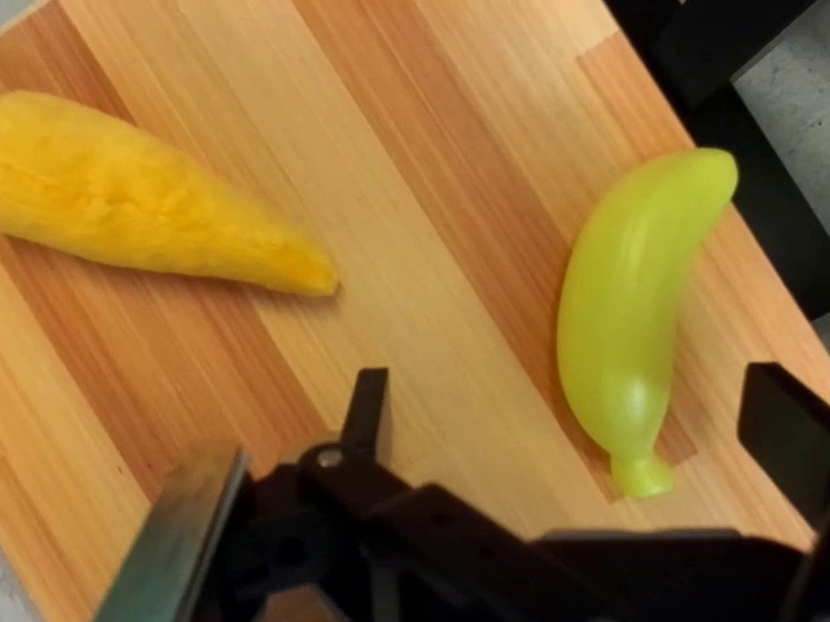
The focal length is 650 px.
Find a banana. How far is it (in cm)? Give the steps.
Location: (631, 299)
Opposite edges: (603, 449), (667, 155)
Size in pixels = sqrt((667 - 603)^2 + (449 - 155)^2) = 301 px
Actual size: about 9.4 cm
Distance = focal length * actual size / size in pixels = 650 * 9.4 / 301 = 20.3 cm
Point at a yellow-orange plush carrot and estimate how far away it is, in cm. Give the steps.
Location: (133, 194)
Opposite edges: (128, 267), (166, 143)
Size in pixels = sqrt((166 - 128)^2 + (267 - 143)^2) = 130 px
Actual size: about 3.9 cm
Distance = focal length * actual size / size in pixels = 650 * 3.9 / 130 = 19.5 cm
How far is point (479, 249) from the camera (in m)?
0.219
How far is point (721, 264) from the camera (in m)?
0.214
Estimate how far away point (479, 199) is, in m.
0.218
